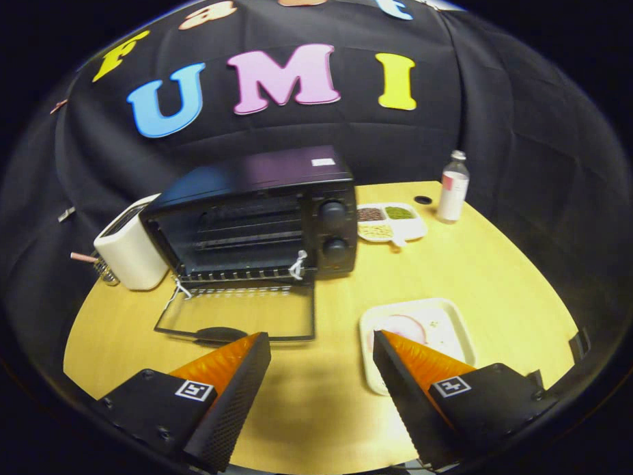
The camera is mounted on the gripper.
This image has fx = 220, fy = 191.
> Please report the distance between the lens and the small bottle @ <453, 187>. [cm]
It's 41.7 cm away.
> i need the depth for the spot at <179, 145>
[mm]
Depth: 624 mm.
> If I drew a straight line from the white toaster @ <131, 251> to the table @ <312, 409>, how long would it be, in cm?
approx 42.5 cm
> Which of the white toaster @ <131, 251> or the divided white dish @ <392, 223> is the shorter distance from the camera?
The white toaster, I think.
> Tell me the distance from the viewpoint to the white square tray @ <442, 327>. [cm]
Approximately 26.4 cm.
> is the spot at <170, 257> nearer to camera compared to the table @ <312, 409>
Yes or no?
No.
